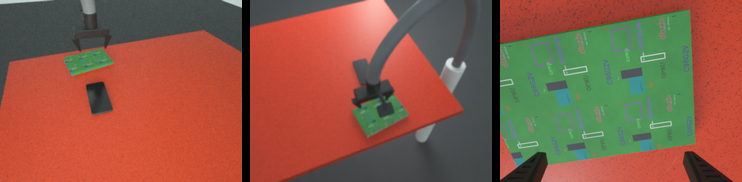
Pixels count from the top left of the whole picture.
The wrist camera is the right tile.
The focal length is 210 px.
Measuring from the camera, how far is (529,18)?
0.583ft

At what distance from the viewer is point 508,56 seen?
0.179 metres

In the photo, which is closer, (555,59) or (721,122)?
(555,59)

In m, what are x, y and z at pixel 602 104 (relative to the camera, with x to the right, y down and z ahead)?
(-0.018, 0.013, 0.198)

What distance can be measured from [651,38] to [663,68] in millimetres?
29

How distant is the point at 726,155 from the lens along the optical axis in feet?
0.778

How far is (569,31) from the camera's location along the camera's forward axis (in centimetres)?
18.1

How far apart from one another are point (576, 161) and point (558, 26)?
0.151 metres

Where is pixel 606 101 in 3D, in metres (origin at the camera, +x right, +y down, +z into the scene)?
(-0.013, 0.010, 0.196)

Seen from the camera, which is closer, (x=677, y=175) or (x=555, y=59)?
(x=555, y=59)

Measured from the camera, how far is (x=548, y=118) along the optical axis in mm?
203

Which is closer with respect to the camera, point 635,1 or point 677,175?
point 635,1

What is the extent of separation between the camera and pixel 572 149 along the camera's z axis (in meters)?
0.218

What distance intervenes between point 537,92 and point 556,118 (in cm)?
3.1

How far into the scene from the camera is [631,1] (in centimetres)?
17.3

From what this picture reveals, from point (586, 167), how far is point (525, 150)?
2.77 inches

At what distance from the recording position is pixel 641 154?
0.773 feet
